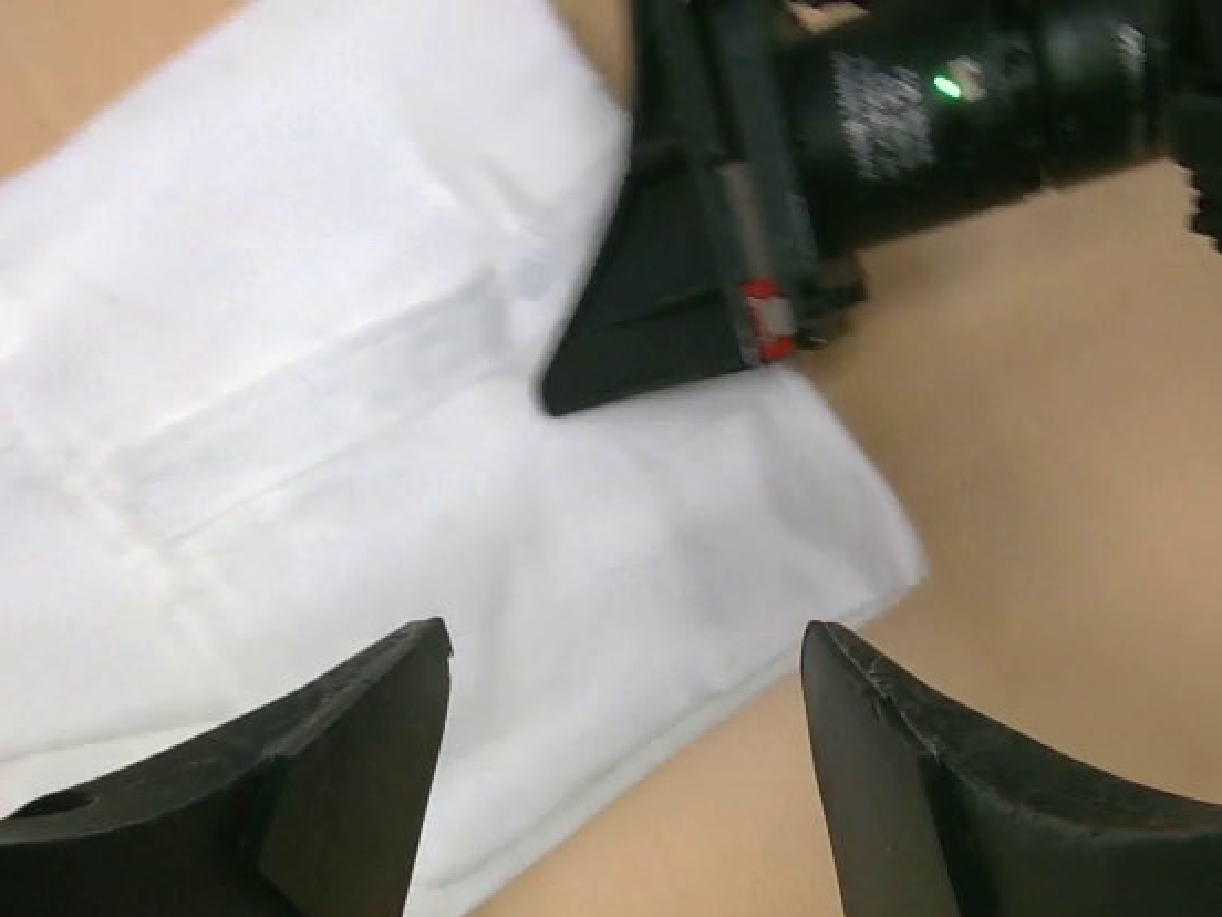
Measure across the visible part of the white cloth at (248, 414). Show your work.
Actual size ≈ 26.8 cm
Endpoints: (60, 152), (557, 843)
Size in pixels = √((557 - 60)² + (843 - 152)²) = 851 px
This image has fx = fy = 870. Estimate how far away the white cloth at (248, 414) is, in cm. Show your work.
Distance from the camera = focal length × actual size / size in pixels = 870 × 26.8 / 851 = 27.4 cm
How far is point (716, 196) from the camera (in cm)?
21.5
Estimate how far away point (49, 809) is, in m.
0.072
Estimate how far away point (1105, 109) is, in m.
0.185
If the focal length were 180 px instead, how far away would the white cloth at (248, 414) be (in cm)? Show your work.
Distance from the camera = focal length × actual size / size in pixels = 180 × 26.8 / 851 = 5.7 cm
